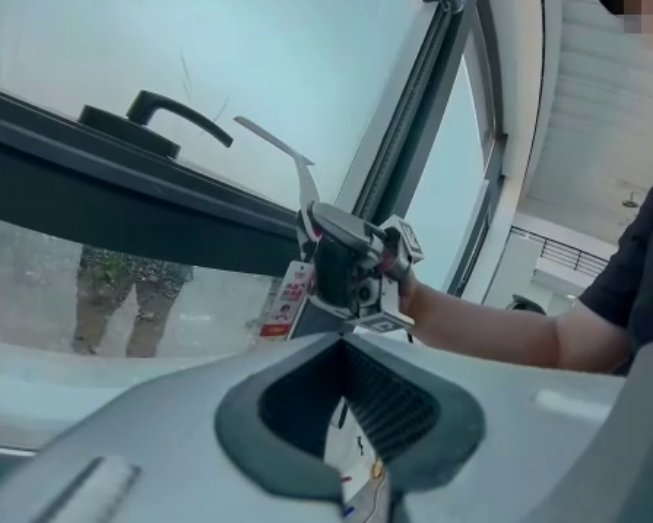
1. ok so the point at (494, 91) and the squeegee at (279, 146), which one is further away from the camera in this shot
The point at (494, 91)
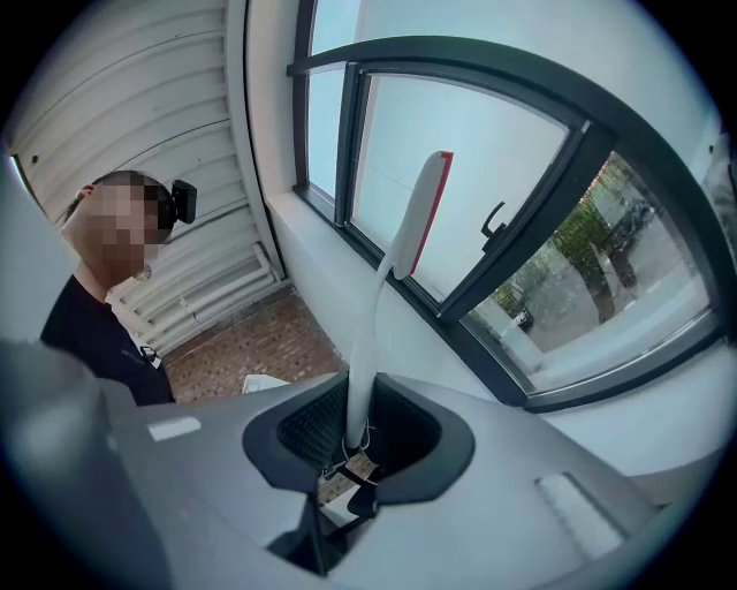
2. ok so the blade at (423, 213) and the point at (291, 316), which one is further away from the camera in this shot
The point at (291, 316)
